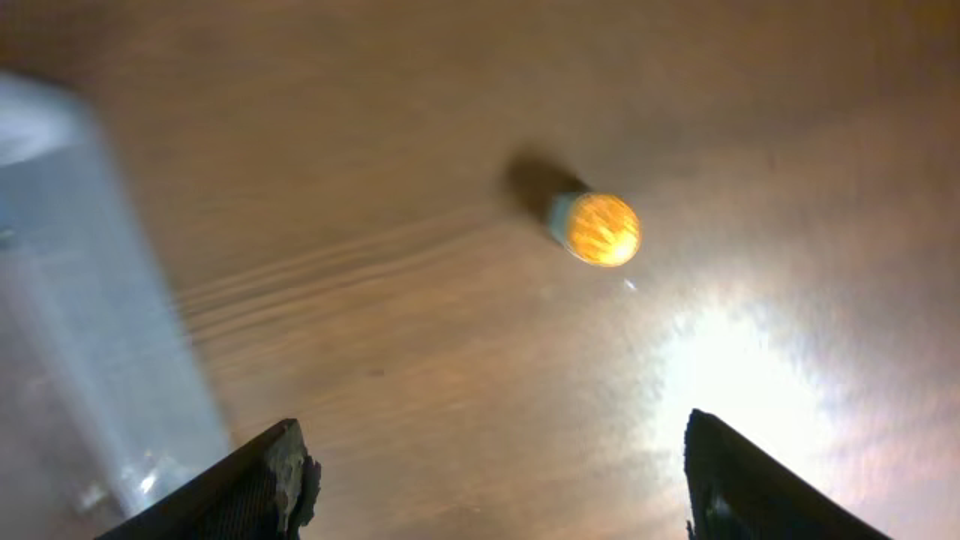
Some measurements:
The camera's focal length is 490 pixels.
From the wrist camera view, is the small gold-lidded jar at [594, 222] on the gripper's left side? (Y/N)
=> N
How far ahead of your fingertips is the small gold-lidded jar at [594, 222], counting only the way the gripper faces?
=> Measured along the approach axis, the fingertips are short of the small gold-lidded jar at [594, 222] by 183 mm.
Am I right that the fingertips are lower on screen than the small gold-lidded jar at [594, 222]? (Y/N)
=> Y.
